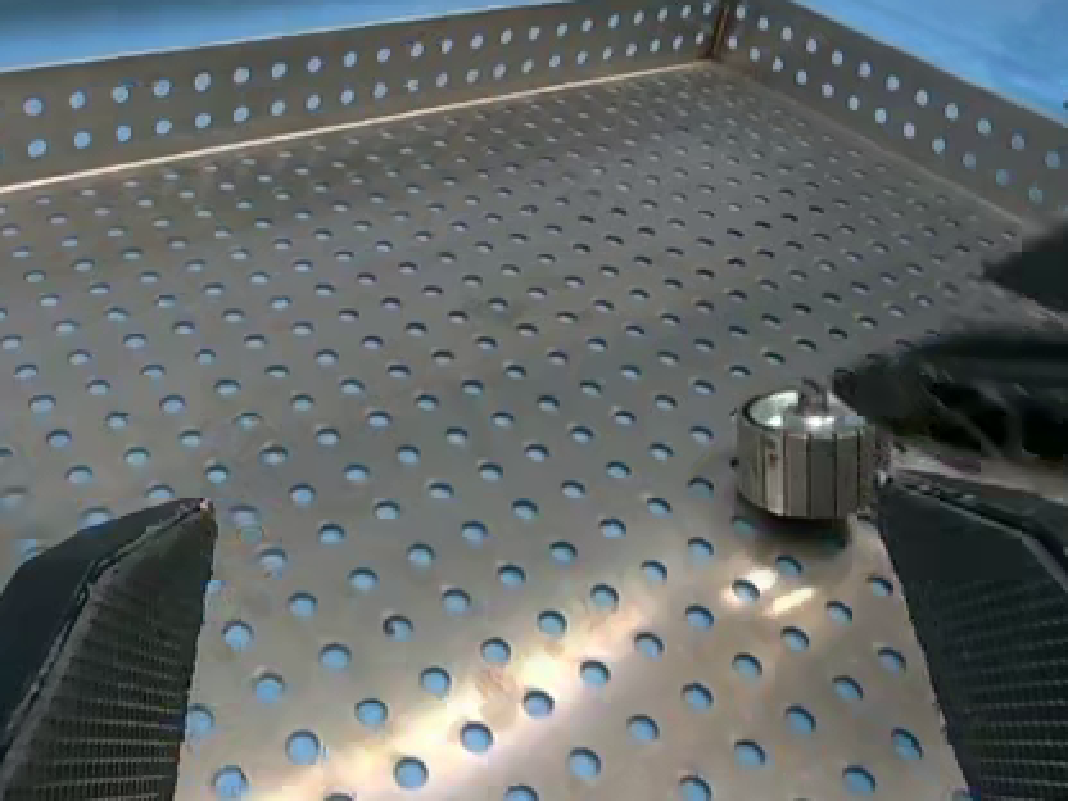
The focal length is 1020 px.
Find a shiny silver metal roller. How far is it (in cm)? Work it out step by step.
Position in the image: (809, 458)
Opposite edges: (738, 450), (881, 450)
Size in the image = 881 - 738 = 143 px
Actual size ≈ 3.3 cm
Distance = focal length × actual size / size in the image = 1020 × 3.3 / 143 = 23.5 cm
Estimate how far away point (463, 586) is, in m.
0.224
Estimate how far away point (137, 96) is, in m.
0.351
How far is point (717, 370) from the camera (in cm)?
29.7
